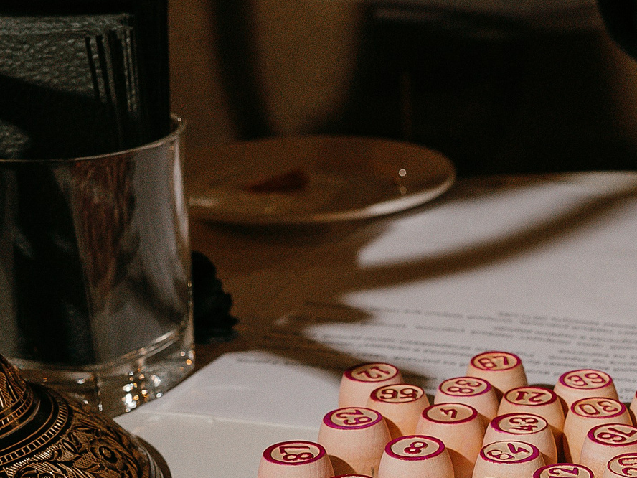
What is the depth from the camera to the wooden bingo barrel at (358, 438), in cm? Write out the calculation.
Edge pixels: (317, 438), (390, 438)
True size parallel to the image plane ≈ 2.3 cm
Apparent size = 390 - 317 = 73 px
Focal length ≈ 1780 px
Depth = focal length · true size / apparent size = 1780 · 2.3 / 73 = 56.1 cm
